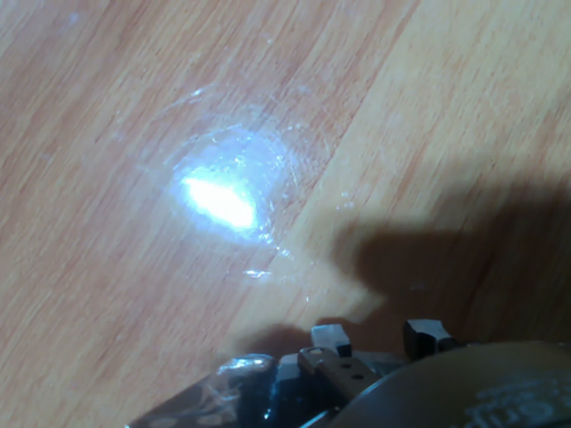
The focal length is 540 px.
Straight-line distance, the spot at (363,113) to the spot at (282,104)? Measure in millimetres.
36 mm.
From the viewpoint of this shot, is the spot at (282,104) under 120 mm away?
No.
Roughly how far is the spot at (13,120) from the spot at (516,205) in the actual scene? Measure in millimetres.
224 mm.
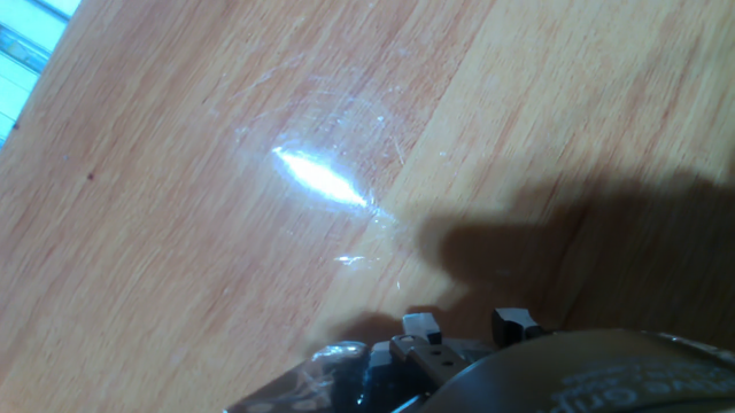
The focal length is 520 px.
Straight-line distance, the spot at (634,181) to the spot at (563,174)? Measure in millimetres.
32 mm.
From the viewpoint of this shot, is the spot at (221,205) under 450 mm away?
Yes.
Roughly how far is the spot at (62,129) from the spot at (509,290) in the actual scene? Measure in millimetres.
218 mm.
